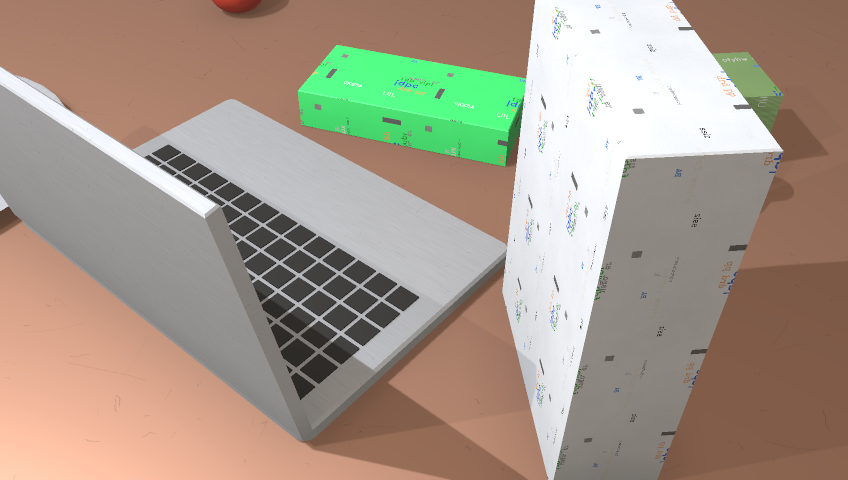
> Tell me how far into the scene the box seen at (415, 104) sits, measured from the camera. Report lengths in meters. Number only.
0.654
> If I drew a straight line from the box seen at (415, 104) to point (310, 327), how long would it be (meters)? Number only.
0.233
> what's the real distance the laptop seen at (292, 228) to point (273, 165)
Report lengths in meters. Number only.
0.078
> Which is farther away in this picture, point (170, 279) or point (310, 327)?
point (310, 327)
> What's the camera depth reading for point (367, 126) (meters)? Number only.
0.669
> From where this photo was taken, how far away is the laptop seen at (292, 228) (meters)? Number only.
0.573
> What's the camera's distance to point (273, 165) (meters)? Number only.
0.629
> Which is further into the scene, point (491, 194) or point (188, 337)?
point (491, 194)
